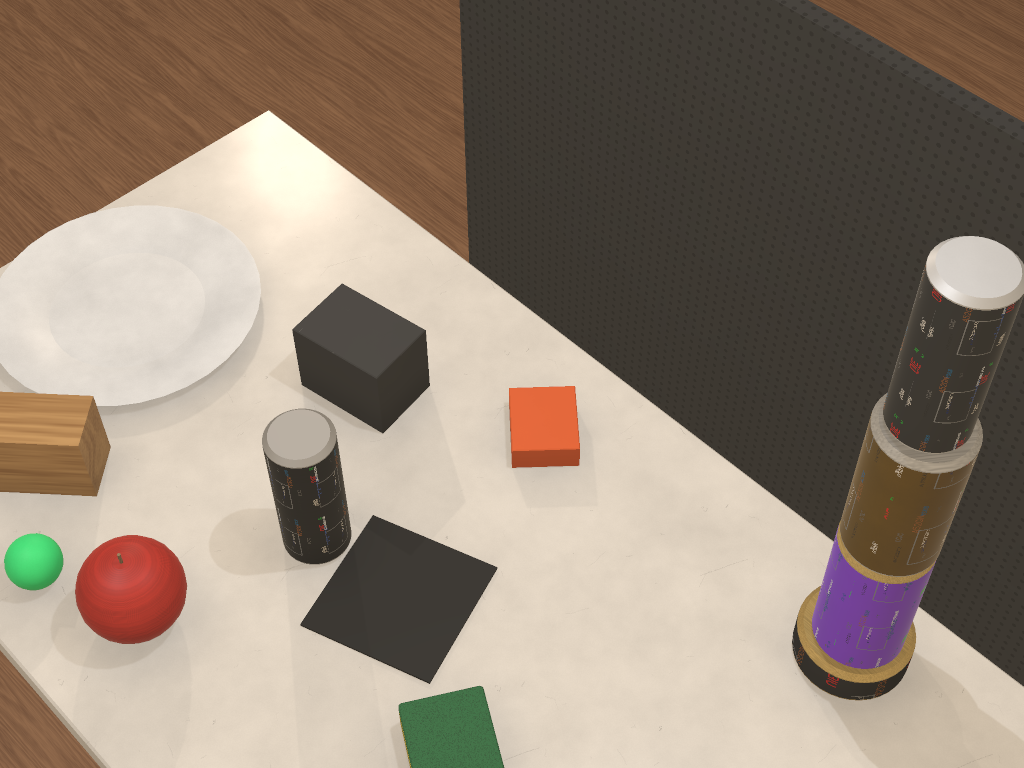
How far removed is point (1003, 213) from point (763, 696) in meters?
0.441

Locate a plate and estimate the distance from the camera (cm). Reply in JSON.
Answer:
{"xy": [126, 304], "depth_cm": 134.8}

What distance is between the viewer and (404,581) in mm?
1170

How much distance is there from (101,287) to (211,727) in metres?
0.448

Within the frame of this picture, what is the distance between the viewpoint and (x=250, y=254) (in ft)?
4.500

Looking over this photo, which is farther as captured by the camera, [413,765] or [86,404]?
[86,404]

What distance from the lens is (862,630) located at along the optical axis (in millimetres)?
1042

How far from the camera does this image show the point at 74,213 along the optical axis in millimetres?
2475

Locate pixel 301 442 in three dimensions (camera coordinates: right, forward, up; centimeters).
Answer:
(-14.9, 109.0, -4.1)

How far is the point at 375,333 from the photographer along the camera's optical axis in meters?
1.235

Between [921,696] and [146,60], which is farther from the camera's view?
[146,60]

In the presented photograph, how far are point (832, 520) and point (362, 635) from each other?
705 mm

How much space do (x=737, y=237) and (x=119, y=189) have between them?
52.16 inches

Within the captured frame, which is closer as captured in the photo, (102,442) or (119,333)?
(102,442)

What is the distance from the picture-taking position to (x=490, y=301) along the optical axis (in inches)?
53.32

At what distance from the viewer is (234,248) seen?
1378mm

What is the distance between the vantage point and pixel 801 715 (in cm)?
110.1

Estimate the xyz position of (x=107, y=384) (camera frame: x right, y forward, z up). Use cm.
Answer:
(-33.7, 128.2, 0.0)

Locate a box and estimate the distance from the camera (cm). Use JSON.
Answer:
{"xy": [362, 357], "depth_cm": 121.9}
